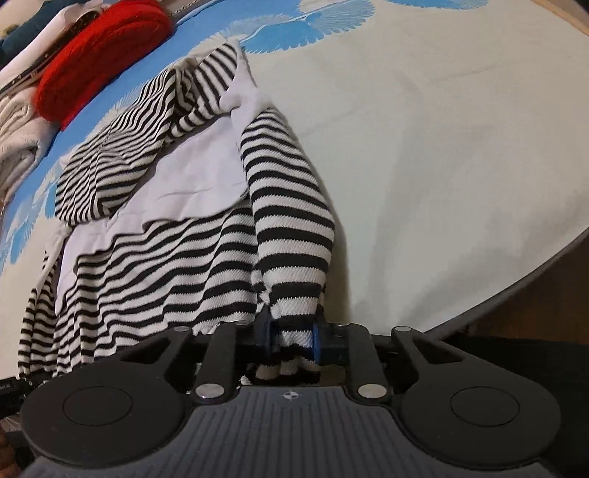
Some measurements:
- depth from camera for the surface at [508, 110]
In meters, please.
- 0.185 meters
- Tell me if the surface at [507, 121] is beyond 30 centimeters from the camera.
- no
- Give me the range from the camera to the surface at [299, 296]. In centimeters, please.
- 12.3 centimeters
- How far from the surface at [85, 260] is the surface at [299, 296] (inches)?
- 11.4 inches
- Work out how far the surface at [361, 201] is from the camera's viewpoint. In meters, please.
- 0.203 meters
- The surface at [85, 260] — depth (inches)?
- 10.3 inches
